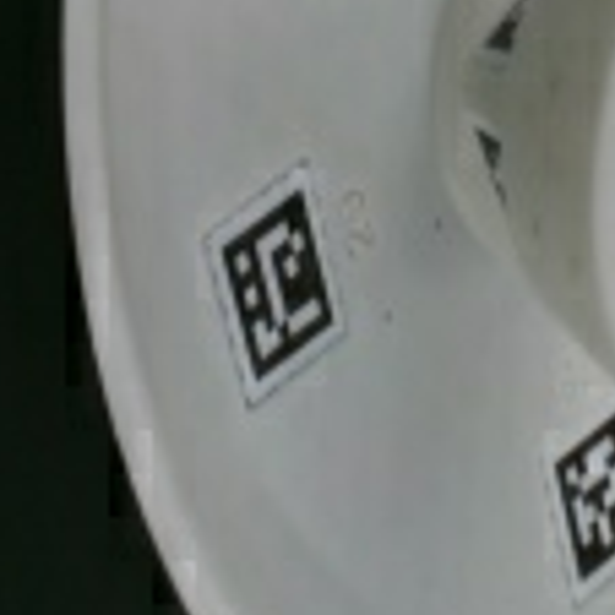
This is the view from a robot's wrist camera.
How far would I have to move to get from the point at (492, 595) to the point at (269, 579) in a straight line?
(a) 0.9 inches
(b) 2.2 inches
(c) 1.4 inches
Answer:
b
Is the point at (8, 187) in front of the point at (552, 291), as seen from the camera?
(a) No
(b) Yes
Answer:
a
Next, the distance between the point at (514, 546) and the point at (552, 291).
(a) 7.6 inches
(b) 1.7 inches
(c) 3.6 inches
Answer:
c
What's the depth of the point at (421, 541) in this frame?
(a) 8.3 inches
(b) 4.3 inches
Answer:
a
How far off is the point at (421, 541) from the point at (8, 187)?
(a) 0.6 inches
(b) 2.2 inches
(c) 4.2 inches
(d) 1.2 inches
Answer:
c
